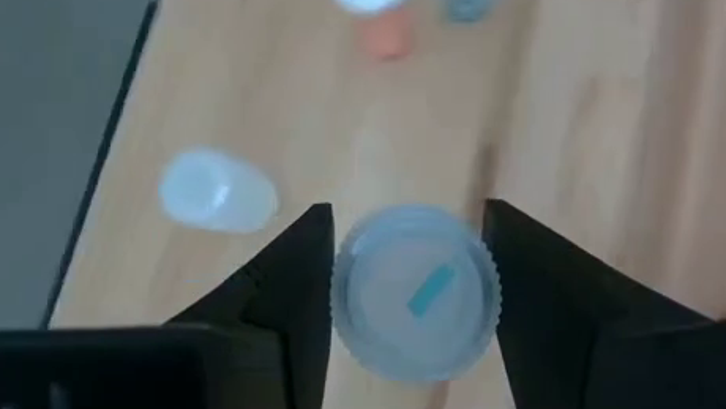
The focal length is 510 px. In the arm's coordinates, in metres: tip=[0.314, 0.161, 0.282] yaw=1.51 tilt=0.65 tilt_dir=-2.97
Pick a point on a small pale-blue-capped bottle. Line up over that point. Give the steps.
Small pale-blue-capped bottle: pixel (414, 300)
Going straight down, the gripper lands at: (402, 230)
Error right in the image ≈ 0.003 m
Error up in the image ≈ -0.014 m
Image right, in the arm's axes = (cos(yaw), sin(yaw)) = (cos(1.51), sin(1.51)) = (0.061, 0.998)
Image up, in the arm's axes = (-sin(yaw), cos(yaw)) = (-0.998, 0.061)
Move = error right · image right + error up · image up = 0.003 · (0.061, 0.998) + (-0.014) · (-0.998, 0.061) = (0.014, 0.002) m
Goal = tip + move = (0.314, 0.161) + (0.014, 0.002) = (0.328, 0.163) m
Length of the move = √(0.014² + 0.002²) = 0.014 m
Lined up already (within 0.02 m)? 0.014 < 0.02, so yes
